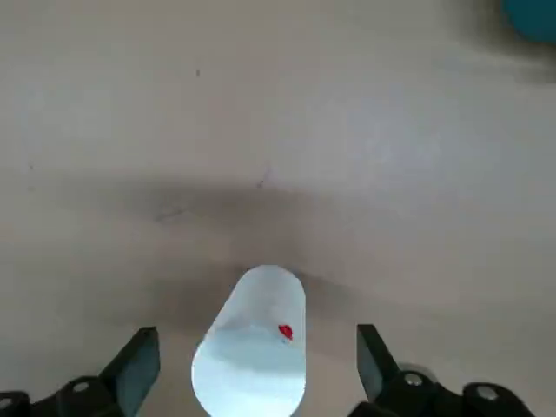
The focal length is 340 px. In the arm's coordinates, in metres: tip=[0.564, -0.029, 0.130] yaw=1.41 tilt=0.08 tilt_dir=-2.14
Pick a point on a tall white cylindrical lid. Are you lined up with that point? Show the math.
Tall white cylindrical lid: at (248, 367)
Where the gripper would land: (277, 272)
Offset right in the image ≈ -0.008 m
Offset up in the image ≈ -0.025 m
Image right, in the arm's axes = (cos(yaw), sin(yaw)) = (cos(1.41), sin(1.41)) = (0.160, 0.987)
Image up, in the arm's axes = (-sin(yaw), cos(yaw)) = (-0.987, 0.160)
Move = offset right × image right + offset up × image up = -0.008 × (0.160, 0.987) + (-0.025) × (-0.987, 0.160) = (0.023, -0.012) m
Target = tip + move = (0.564, -0.029) + (0.023, -0.012) = (0.587, -0.041) m
Length of the move = √(0.023² + (-0.012)²) = 0.026 m
Lined up (within 0.02 m)? 0.026 ≥ 0.02, so no
